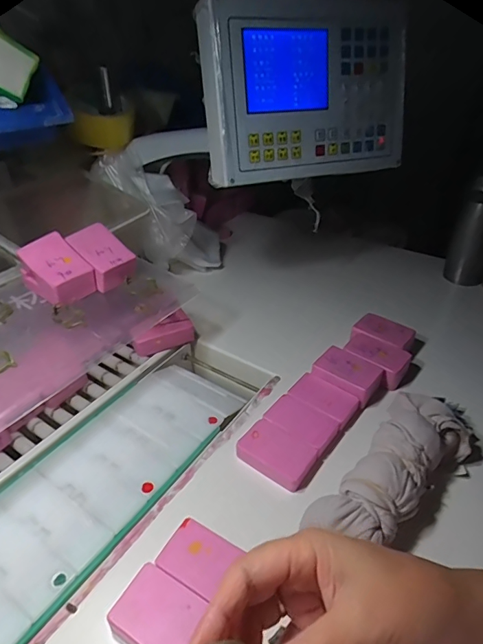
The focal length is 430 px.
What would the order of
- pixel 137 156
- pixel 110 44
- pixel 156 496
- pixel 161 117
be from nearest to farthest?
pixel 156 496 < pixel 137 156 < pixel 161 117 < pixel 110 44

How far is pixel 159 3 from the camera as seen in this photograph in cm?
89.1

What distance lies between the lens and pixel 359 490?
0.341 metres

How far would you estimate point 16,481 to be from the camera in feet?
1.291

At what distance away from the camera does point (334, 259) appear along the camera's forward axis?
86.7 cm

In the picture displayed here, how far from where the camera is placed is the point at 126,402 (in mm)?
472

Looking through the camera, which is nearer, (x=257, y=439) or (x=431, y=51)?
(x=257, y=439)

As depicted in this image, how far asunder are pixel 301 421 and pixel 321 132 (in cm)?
33.9

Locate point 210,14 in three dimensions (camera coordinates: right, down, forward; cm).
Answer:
(-3.1, -31.1, 42.9)

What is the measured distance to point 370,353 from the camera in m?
0.508

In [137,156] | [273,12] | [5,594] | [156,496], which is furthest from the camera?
[137,156]

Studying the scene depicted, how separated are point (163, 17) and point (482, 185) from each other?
0.747 metres

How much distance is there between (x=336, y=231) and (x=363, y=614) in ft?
2.391

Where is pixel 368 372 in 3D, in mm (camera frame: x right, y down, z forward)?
(143, 57, 483)

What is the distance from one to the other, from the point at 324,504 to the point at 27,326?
32.4 cm

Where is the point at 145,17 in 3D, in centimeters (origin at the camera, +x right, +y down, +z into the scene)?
(-20.9, -66.1, 91.8)

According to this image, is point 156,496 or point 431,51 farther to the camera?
point 431,51

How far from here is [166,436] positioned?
43.4 centimetres

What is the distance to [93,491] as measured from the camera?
0.386 m

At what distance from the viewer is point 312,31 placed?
0.473 meters

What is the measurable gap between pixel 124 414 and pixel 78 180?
1.295 ft

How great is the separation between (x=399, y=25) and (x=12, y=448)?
25.67 inches

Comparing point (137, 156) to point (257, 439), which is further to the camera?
point (137, 156)
